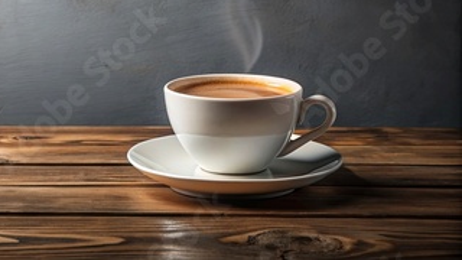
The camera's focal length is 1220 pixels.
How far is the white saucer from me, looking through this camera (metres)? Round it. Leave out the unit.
0.81
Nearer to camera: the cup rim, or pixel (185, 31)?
cup rim
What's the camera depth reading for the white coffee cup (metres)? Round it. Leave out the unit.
0.82
